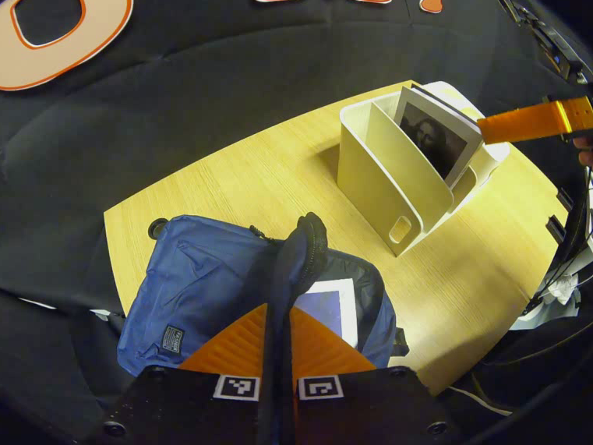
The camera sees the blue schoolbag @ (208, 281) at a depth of 0.333 m.
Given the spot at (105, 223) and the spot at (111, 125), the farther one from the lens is the spot at (105, 223).
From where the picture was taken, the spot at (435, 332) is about 0.361 m away.
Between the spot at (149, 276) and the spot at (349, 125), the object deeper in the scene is the spot at (349, 125).
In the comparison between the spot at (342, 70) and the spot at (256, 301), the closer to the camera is the spot at (256, 301).
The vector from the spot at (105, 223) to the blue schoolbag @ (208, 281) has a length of 0.398 m.
